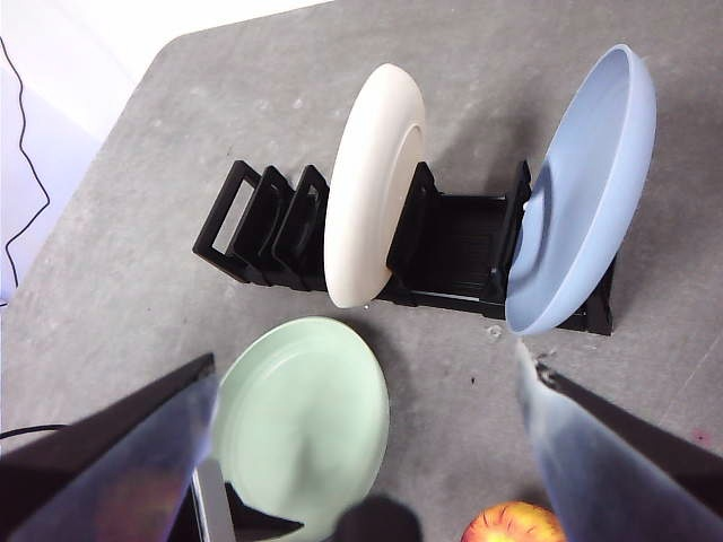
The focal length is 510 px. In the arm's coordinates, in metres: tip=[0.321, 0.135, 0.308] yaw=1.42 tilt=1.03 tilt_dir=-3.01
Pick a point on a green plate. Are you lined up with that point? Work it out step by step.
Green plate: pixel (302, 422)
Spot straight below the gripper: (527, 511)
Error right in the picture ≈ -0.198 m
Error up in the picture ≈ 0.093 m
Picture right, in the arm's axes = (cos(yaw), sin(yaw)) = (cos(1.42), sin(1.42)) = (0.150, 0.989)
Picture up, in the arm's axes = (-sin(yaw), cos(yaw)) = (-0.989, 0.150)
Move = error right * picture right + error up * picture up = -0.198 * (0.150, 0.989) + 0.093 * (-0.989, 0.150) = (-0.122, -0.182) m
New position = tip + move = (0.321, 0.135) + (-0.122, -0.182) = (0.199, -0.047) m
Distance to move = sqrt((-0.122)^2 + (-0.182)^2) = 0.219 m
Lined up (within 0.02 m)? 0.219 >= 0.02, so no
